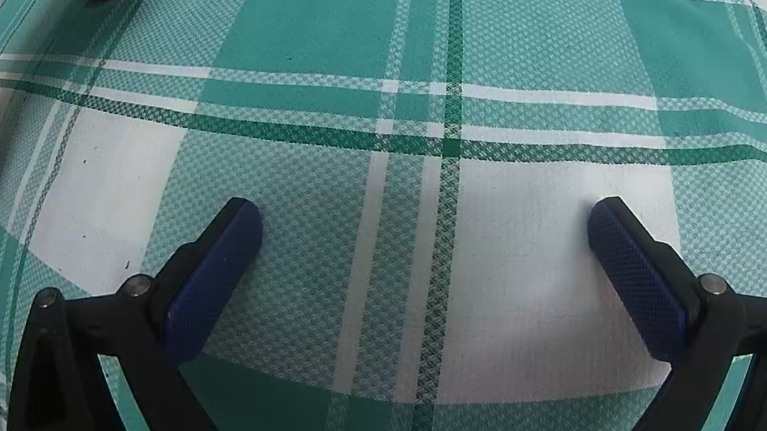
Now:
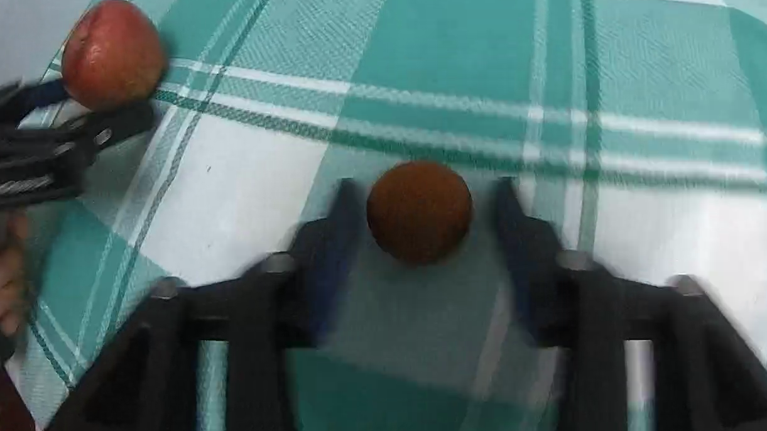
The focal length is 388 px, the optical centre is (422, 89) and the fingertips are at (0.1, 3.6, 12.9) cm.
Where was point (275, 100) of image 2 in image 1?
[144, 89]
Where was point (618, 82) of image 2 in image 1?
[485, 53]
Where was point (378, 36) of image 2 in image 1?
[242, 20]
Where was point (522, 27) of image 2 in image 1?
[385, 4]
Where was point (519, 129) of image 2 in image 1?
[373, 104]
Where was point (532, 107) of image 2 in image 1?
[387, 81]
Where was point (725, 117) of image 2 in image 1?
[610, 83]
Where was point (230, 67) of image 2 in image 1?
[108, 60]
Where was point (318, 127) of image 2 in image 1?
[180, 113]
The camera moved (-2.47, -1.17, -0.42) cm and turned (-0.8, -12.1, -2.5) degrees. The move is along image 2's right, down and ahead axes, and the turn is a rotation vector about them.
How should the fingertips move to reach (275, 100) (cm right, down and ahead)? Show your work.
Same point in image 1: (144, 89)
Lens distortion: too large to triangulate
Depth by eye: about 16.6 cm
Right of the camera: about -6.7 cm
Down from the camera: about 0.5 cm
From the fingertips = (right, down, depth) - fingertips = (-6.7, 0.5, 16.6) - (0.1, 3.6, 12.9) = (-6.8, -3.1, 3.7) cm
Would closing now pinch that exact spot? no
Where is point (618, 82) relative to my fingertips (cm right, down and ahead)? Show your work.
Same point in image 1: (485, 53)
Lens distortion: too large to triangulate
Depth by eye: about 14.3 cm
Right of the camera: about 7.9 cm
Down from the camera: about -0.3 cm
From the fingertips = (right, down, depth) - fingertips = (7.9, -0.3, 14.3) - (0.1, 3.6, 12.9) = (7.8, -3.9, 1.4) cm
Would closing now pinch that exact spot? no
